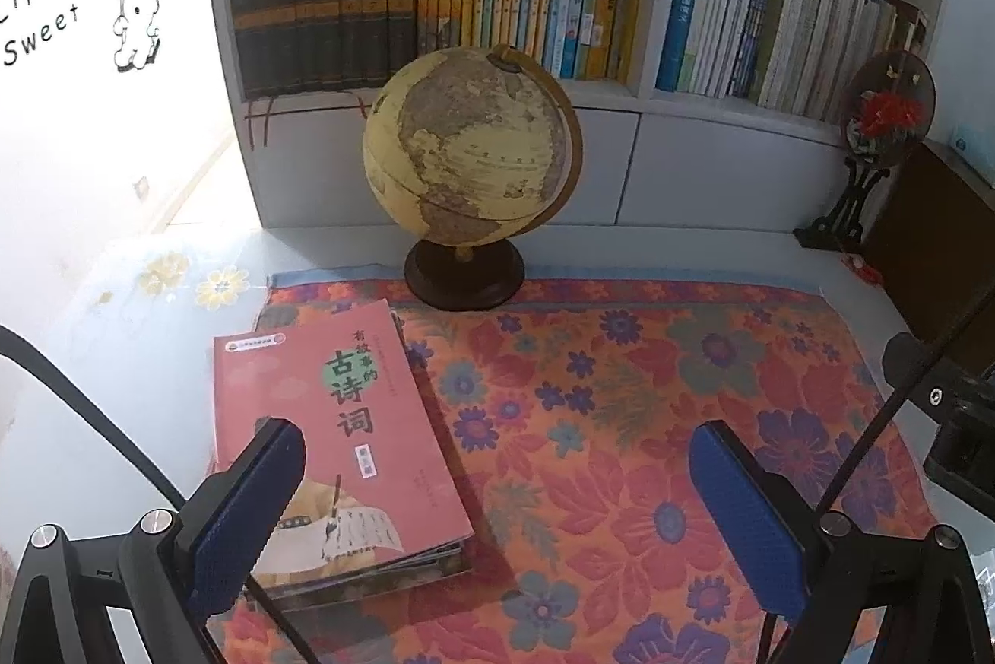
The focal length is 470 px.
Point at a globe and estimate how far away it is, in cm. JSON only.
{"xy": [470, 137], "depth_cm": 34.4}
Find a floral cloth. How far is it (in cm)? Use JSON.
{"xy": [605, 607], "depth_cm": 27.9}
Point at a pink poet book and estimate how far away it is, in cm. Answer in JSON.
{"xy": [377, 518], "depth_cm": 27.2}
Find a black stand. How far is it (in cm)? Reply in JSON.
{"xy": [833, 233], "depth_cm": 62.6}
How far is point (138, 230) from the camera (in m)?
1.56
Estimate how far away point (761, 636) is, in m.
0.24
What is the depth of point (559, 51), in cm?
50.6
